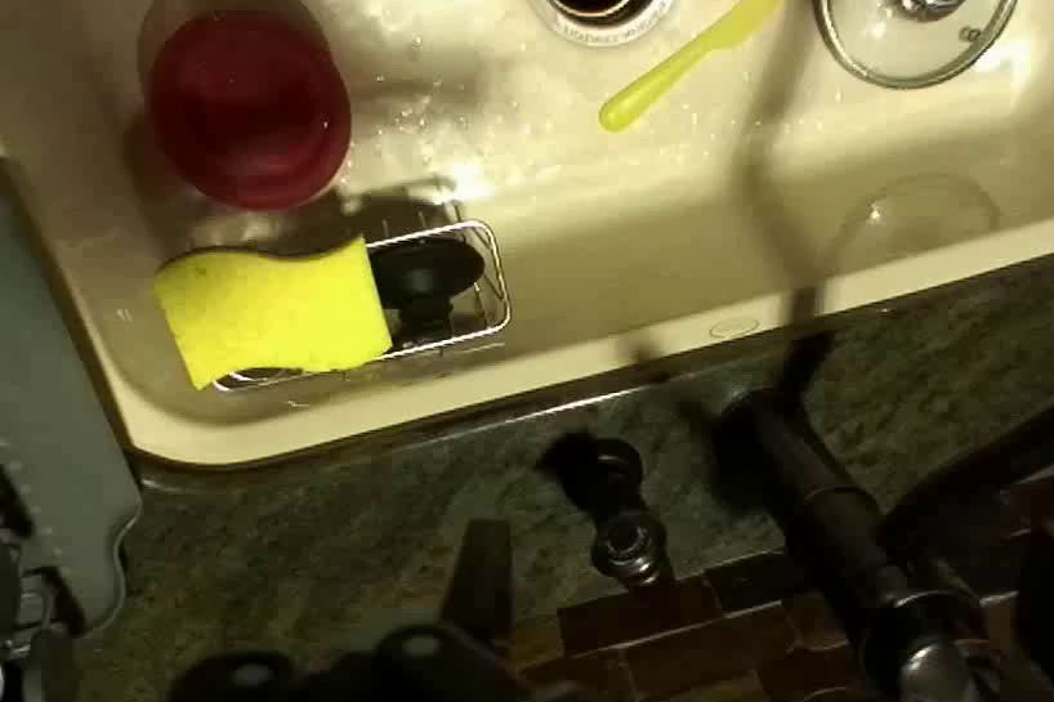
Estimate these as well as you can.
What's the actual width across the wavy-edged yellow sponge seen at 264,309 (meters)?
0.06
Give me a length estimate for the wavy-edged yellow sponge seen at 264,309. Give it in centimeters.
11
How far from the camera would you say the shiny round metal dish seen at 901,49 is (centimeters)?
68
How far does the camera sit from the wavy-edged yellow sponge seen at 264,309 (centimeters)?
53
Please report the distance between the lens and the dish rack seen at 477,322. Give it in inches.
23
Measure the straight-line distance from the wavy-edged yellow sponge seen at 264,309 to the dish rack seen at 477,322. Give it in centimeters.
13
